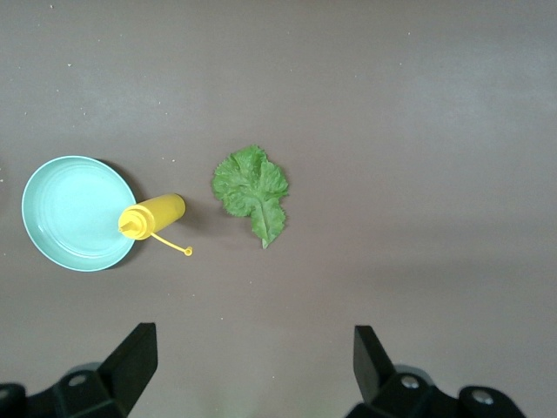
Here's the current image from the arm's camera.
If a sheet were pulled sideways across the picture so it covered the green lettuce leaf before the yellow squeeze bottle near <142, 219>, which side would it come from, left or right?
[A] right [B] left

[A] right

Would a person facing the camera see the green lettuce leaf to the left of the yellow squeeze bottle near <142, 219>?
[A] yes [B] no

[A] yes

